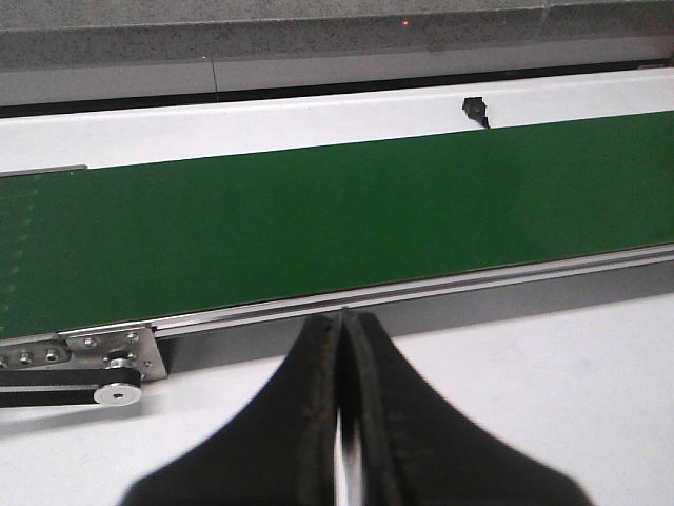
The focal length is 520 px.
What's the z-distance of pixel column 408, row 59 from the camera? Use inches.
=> Approx. 23.6in.
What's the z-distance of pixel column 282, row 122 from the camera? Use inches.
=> Approx. 22.5in.
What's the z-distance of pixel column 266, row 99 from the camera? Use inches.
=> Approx. 23.8in.
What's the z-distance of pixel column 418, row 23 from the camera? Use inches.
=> Approx. 22.0in.
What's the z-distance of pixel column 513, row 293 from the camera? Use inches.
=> Approx. 16.9in.
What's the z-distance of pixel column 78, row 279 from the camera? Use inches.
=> Approx. 13.3in.
